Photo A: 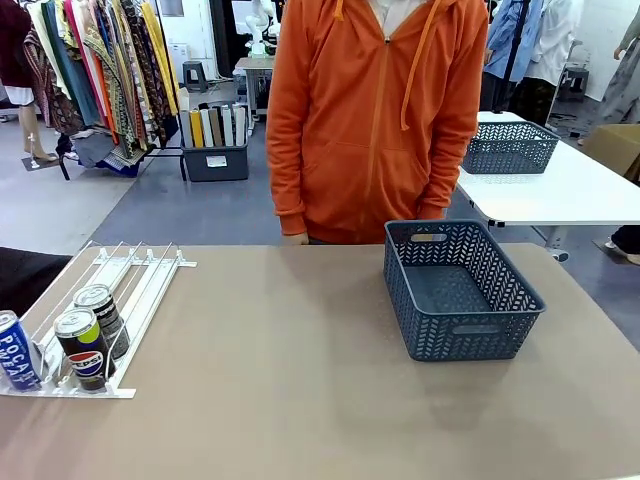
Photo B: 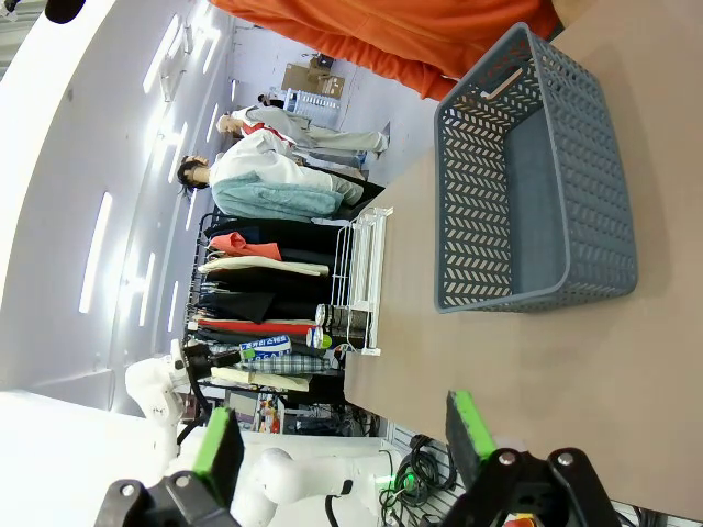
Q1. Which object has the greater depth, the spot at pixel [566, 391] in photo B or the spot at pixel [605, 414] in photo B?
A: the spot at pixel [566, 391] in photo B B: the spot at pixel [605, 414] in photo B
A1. A: the spot at pixel [566, 391] in photo B

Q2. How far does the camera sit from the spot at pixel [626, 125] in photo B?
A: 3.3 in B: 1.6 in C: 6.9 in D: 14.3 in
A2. D: 14.3 in

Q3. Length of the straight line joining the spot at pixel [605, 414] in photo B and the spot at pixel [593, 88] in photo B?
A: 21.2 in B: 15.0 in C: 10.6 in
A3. B: 15.0 in

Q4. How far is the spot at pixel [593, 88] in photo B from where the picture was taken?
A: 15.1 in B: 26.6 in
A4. A: 15.1 in

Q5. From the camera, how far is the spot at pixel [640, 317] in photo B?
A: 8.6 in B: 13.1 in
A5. B: 13.1 in

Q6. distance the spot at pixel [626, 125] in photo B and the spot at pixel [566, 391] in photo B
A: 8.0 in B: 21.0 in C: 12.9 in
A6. C: 12.9 in

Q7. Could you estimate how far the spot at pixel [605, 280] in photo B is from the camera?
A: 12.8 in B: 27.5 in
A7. A: 12.8 in

